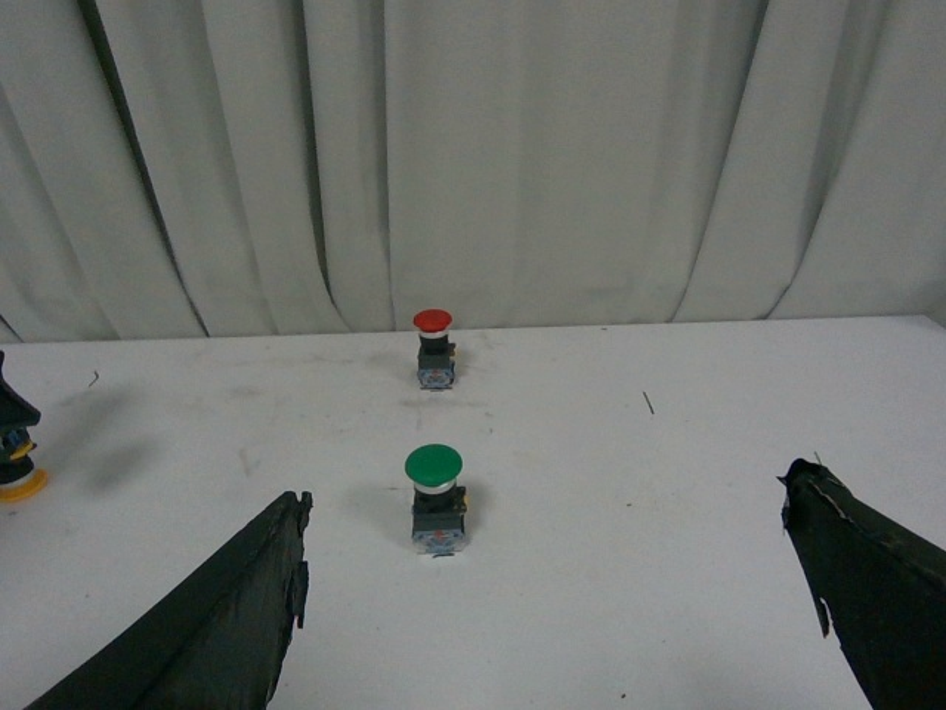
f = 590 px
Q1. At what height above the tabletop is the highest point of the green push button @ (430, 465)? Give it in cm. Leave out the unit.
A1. 7.9

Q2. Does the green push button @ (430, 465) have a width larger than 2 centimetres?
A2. Yes

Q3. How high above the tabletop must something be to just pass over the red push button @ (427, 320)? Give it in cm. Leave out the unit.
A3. 7.6

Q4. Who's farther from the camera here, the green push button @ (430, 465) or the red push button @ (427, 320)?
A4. red push button

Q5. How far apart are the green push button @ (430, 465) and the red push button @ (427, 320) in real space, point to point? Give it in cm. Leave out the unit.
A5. 21.7

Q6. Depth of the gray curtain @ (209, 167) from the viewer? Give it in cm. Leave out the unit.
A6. 58.5

